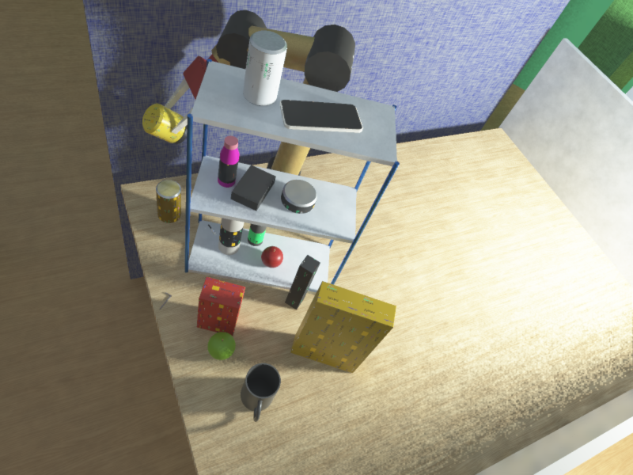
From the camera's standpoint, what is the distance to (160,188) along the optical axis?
126.7 centimetres

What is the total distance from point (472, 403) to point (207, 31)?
3.952 ft

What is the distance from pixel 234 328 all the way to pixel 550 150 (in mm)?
1420

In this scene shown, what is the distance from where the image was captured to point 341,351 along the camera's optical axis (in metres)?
1.139

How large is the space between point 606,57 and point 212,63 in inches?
71.32

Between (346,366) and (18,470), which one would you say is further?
(18,470)

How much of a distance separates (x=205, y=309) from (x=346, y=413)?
43.5cm

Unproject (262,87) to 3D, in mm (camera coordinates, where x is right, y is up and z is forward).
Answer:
(-100, 276, 860)

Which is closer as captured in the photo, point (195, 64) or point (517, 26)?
point (195, 64)

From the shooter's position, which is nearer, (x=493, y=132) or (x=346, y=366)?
(x=346, y=366)

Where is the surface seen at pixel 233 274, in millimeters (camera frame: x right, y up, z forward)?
(-230, -102, 1296)

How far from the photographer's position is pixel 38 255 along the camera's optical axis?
6.476ft

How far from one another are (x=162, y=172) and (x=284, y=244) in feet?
1.658

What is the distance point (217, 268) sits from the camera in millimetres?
1294

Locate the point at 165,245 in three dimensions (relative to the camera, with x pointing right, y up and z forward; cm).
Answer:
(-42.4, -2.1, 131.2)

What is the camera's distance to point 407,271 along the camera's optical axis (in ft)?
4.790

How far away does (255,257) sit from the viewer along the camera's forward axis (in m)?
1.344

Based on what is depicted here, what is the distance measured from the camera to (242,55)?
1.109 meters

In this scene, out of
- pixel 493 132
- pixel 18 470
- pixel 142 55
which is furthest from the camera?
pixel 493 132

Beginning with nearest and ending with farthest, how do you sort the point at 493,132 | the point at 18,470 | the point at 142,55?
the point at 142,55, the point at 18,470, the point at 493,132

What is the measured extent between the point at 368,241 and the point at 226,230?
1.572 ft

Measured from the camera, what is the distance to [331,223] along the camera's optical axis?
1128mm

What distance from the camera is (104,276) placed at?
1989mm
